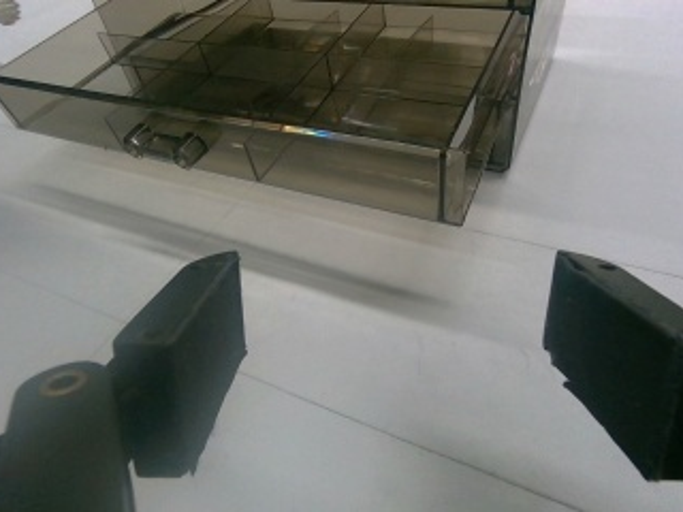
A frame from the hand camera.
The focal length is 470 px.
Measure the straight-line distance from the white table near (x=649, y=137) to the spot at pixel (x=357, y=150). Give it in mm. Just the number.
Answer:
165
Calculate the distance from the spot at pixel (x=641, y=254) to the spot at pixel (x=9, y=214). Give it in mm. Just the number.
Answer:
292
From the camera's viewpoint, is the white table near (x=649, y=137) closer in than the spot at pixel (x=357, y=150)?
Answer:
Nope.
